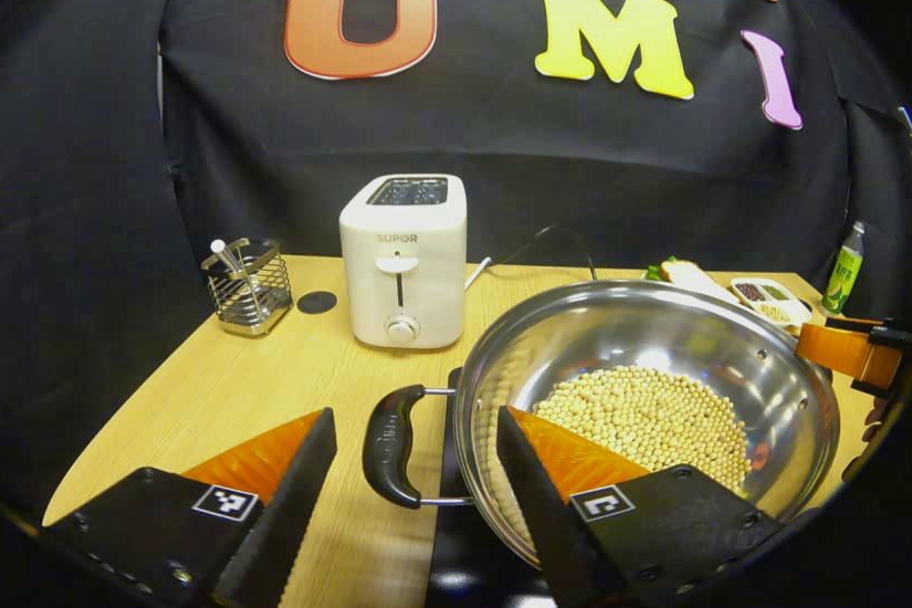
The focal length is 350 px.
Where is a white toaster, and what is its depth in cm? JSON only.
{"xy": [406, 215], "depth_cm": 29.7}
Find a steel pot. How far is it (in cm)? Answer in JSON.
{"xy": [591, 325], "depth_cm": 24.9}
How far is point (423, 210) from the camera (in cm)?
30.8
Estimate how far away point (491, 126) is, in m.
0.54
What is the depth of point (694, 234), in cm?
56.5
